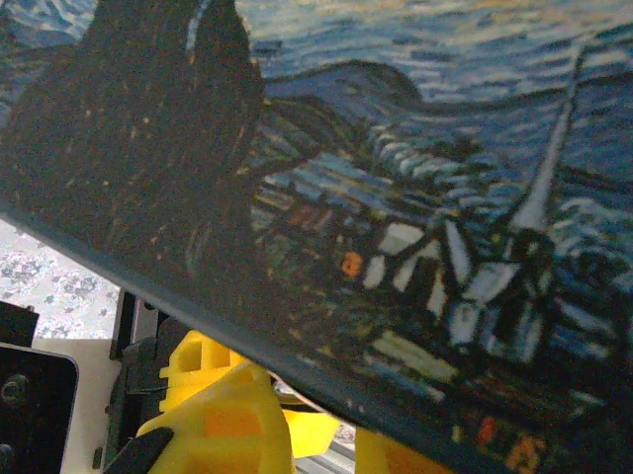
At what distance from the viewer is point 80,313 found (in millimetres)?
614

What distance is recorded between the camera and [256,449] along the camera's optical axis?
0.193 feet

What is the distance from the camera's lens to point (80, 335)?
2.015ft

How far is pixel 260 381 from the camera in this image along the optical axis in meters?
0.080

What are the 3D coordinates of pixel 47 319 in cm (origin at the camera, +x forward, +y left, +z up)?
(58.3, 41.3, -12.7)

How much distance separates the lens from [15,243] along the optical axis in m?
0.554

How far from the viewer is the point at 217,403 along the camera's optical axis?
7.1cm

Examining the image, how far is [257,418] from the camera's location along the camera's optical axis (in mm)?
71

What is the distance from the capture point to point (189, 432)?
0.063 metres

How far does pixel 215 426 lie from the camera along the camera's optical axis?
0.065 metres

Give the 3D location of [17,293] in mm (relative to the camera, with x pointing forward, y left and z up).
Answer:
(556, 439, -83)

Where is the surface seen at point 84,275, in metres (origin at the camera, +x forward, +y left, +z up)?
(0.619, 0.378, -0.062)
